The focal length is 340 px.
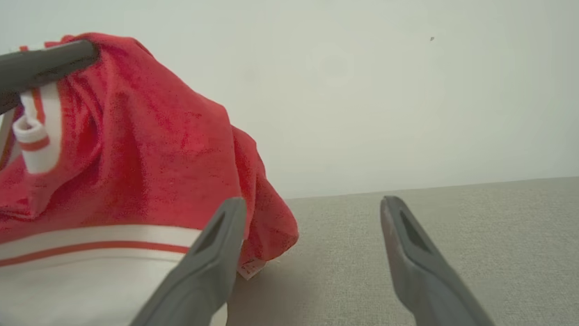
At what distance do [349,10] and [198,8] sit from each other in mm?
252

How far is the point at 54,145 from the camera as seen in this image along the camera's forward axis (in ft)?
0.54

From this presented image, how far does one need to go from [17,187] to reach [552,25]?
2.051 ft

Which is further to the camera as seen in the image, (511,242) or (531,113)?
(531,113)

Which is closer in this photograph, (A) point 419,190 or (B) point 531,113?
(A) point 419,190

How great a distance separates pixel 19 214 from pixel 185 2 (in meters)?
0.54

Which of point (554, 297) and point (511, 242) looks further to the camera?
point (511, 242)

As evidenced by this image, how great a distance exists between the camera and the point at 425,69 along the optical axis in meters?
0.54

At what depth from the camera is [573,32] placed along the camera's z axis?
18.40 inches

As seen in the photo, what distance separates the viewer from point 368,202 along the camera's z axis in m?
0.45

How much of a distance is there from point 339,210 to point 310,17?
1.056 feet

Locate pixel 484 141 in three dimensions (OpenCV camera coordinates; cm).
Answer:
(31.9, -3.6, 54.1)

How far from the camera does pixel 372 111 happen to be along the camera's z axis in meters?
0.58

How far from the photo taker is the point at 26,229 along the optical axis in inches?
7.03

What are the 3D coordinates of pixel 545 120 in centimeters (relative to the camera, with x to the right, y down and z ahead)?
(39.8, -6.9, 50.6)

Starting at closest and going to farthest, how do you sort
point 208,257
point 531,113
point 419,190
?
point 208,257, point 419,190, point 531,113

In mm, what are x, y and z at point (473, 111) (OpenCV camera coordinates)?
(294, -83, 535)

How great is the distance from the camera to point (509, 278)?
262 mm

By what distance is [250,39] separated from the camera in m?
0.61

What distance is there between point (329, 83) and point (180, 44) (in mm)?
270

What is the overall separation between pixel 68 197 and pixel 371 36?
49.2 cm

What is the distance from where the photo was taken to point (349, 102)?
23.22 inches

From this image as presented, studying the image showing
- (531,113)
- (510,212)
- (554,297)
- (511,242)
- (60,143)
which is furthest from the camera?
(531,113)
